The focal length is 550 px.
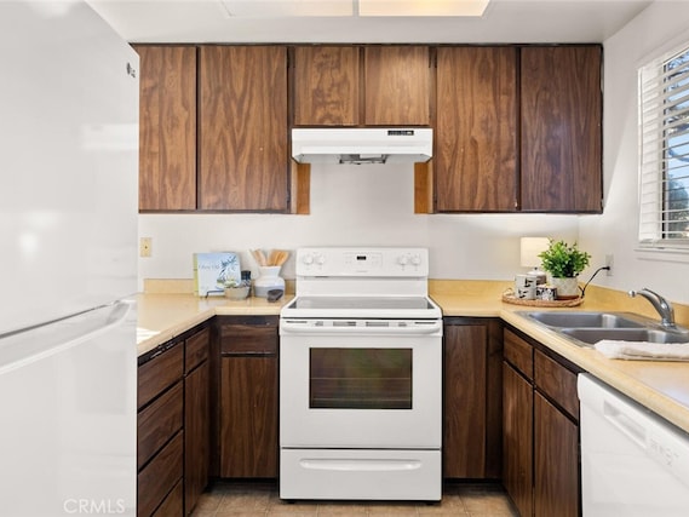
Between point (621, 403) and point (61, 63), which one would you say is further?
point (621, 403)

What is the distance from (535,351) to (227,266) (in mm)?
1718

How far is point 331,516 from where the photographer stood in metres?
2.42

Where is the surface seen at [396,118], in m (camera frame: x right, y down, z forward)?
(0.27, -0.72, 2.80)

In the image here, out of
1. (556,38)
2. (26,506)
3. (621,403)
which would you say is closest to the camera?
(26,506)

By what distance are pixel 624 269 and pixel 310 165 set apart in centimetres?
171

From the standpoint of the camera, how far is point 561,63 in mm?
2795

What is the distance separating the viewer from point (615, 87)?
266cm

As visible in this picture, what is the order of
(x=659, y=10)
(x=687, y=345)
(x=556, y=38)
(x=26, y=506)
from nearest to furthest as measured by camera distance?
(x=26, y=506) < (x=687, y=345) < (x=659, y=10) < (x=556, y=38)

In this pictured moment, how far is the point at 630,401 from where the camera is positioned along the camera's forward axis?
131 centimetres

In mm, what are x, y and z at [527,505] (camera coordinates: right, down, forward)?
(712, 962, 2131)

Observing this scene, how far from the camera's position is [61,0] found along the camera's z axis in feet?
2.84

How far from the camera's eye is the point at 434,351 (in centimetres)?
248

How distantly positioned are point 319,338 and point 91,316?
157 cm

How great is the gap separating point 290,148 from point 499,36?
1.18m

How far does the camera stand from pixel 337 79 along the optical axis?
2804 millimetres

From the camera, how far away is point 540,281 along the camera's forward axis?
2899 millimetres

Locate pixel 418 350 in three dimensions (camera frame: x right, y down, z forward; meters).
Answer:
(0.33, 0.42, 2.48)

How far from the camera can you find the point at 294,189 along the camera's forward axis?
9.41ft

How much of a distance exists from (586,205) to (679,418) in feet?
6.32

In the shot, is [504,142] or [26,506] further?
[504,142]

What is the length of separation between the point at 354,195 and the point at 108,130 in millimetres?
2141
